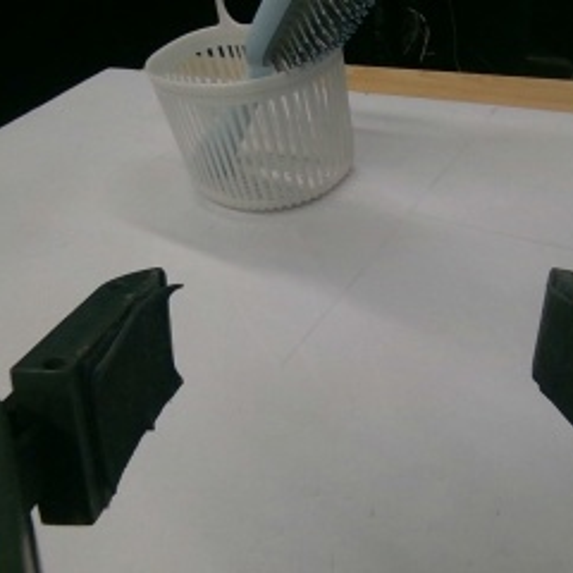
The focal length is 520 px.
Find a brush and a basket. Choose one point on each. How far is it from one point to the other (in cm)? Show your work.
Brush: at (299, 27), depth: about 26.9 cm
Basket: at (254, 127), depth: about 30.5 cm
Difference across the image: about 5.0 cm
Depth difference = 30.5 - 26.9 = 3.6 cm
Distance = sqrt(difference across the image^2 + depth difference^2) = sqrt(5.0^2 + 3.6^2) = 6.2 cm
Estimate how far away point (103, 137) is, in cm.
51.2
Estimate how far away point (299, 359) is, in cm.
25.6
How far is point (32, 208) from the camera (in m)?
0.43
